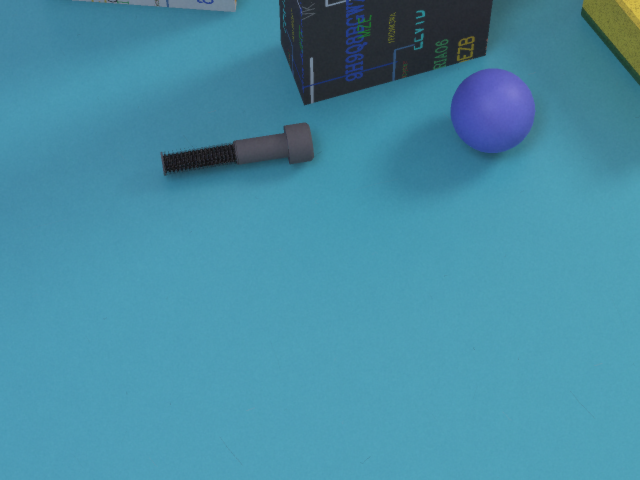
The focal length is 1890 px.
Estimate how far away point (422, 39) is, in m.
0.90
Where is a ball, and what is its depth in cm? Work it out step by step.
Position in the image: (492, 110)
Edges: (463, 81), (522, 140)
Size in the image = √((522 − 463)² + (140 − 81)²) = 83 px
Actual size ≈ 3.9 cm
Distance = focal length × actual size ÷ size in the image = 1890 × 3.9 ÷ 83 = 88.8 cm
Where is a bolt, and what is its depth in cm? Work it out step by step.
Position in the image: (248, 150)
Edges: (162, 163), (311, 141)
Size in the image = √((311 − 162)² + (163 − 141)²) = 151 px
Actual size ≈ 7.1 cm
Distance = focal length × actual size ÷ size in the image = 1890 × 7.1 ÷ 151 = 88.9 cm
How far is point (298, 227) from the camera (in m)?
0.88
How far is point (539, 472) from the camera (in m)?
0.83
